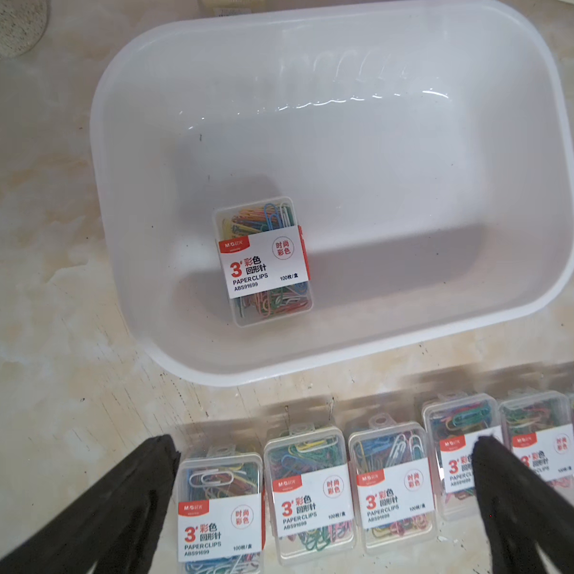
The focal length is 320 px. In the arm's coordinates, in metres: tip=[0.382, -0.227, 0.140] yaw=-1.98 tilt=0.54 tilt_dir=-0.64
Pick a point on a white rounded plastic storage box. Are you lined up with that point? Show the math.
White rounded plastic storage box: at (387, 112)
Where the gripper would land: (290, 367)
Error right in the picture ≈ 0.067 m
Error up in the picture ≈ 0.163 m
Picture right, in the arm's axes = (cos(yaw), sin(yaw)) = (cos(-1.98), sin(-1.98)) = (-0.398, -0.917)
Picture up, in the arm's axes = (-sin(yaw), cos(yaw)) = (0.917, -0.398)
Move = error right × picture right + error up × picture up = 0.067 × (-0.398, -0.917) + 0.163 × (0.917, -0.398) = (0.123, -0.126) m
Target = tip + move = (0.382, -0.227) + (0.123, -0.126) = (0.505, -0.353) m
Distance to move = √(0.123² + (-0.126)²) = 0.176 m
Lined up (within 0.02 m)? 0.176 ≥ 0.02, so no
